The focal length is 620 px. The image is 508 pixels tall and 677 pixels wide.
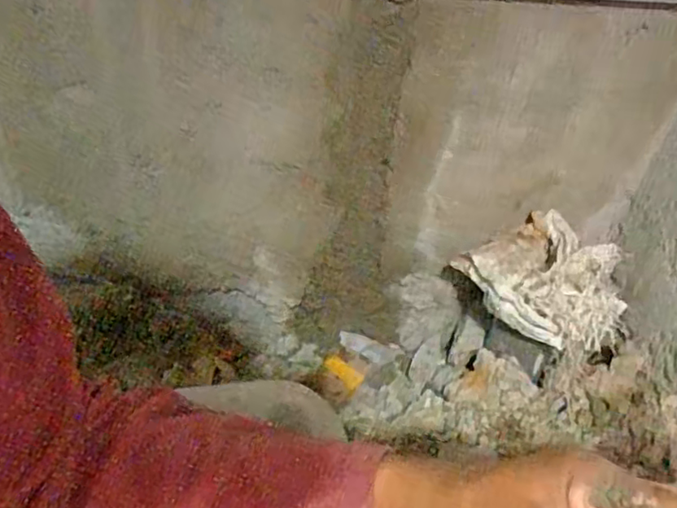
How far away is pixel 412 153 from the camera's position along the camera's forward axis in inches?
33.08

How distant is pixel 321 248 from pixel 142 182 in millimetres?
270

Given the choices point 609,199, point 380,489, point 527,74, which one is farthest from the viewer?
point 609,199

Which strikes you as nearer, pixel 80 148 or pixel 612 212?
pixel 80 148

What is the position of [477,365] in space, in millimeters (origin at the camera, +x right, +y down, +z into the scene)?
(196, 157, 879)

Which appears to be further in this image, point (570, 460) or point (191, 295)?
point (191, 295)

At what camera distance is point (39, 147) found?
758 mm

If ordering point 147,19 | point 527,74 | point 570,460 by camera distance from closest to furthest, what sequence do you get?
point 570,460
point 147,19
point 527,74

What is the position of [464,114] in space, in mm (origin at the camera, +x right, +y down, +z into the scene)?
(162, -180, 804)

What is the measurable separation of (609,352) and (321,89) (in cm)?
53.6

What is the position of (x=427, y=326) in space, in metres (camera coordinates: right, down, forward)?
(0.154, 0.124, 1.075)

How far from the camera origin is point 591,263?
0.798 metres

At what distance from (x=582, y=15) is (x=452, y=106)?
7.03 inches

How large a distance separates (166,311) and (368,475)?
0.684 metres

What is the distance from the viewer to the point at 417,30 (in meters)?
0.701

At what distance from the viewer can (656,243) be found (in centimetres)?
84.9

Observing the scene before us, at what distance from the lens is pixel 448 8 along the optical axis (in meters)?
0.677

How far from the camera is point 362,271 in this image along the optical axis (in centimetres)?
96.1

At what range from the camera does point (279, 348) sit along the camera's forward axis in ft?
3.377

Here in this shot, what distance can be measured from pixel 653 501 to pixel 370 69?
58.3 cm

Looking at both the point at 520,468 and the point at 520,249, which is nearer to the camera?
the point at 520,468

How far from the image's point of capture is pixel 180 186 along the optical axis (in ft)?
2.698

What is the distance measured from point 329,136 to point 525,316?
1.089 ft
